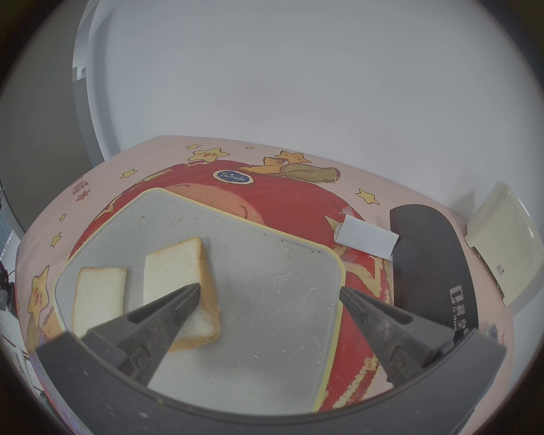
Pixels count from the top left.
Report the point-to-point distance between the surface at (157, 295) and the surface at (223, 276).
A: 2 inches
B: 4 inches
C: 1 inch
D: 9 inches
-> A
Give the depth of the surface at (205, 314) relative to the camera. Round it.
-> 3 inches
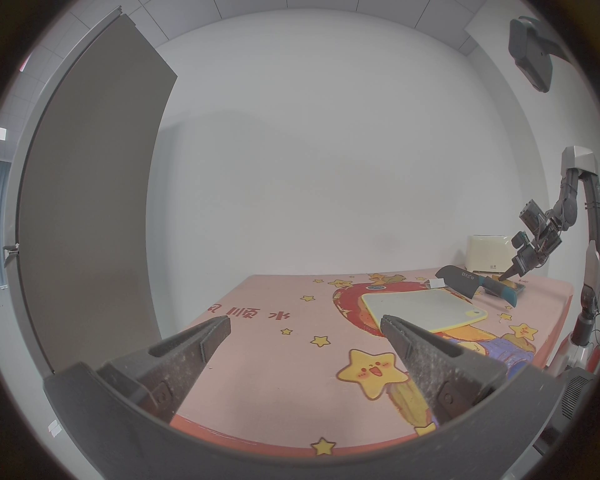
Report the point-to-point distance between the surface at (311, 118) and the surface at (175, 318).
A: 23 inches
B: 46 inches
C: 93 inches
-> B
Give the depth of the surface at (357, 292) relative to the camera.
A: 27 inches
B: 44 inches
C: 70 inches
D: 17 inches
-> D
